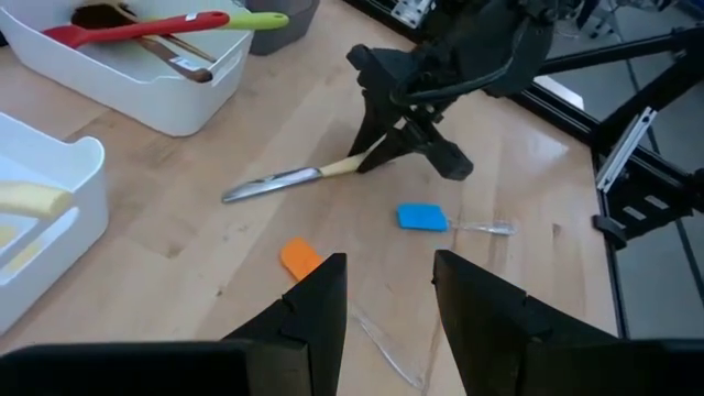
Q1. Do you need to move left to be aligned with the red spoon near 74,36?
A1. Yep

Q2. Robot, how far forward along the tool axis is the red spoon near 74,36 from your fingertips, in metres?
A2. 0.268 m

